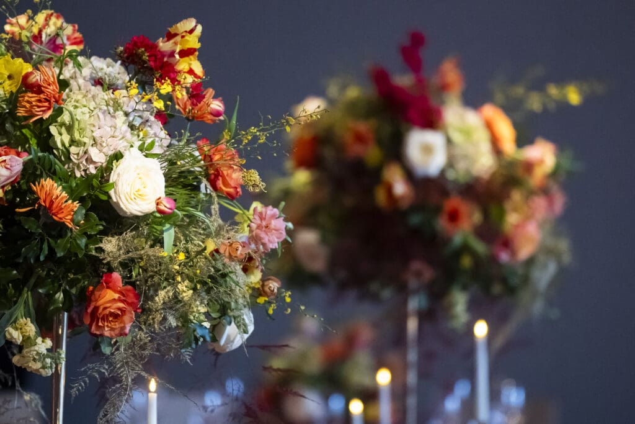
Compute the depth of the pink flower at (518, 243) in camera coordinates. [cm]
222.9 cm.

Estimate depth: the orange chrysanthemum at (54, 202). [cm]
152.3 cm.

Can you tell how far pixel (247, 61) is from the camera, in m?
2.273 m.

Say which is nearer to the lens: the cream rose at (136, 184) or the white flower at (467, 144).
The cream rose.

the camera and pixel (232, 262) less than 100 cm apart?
No.

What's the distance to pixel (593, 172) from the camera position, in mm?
2363 mm.

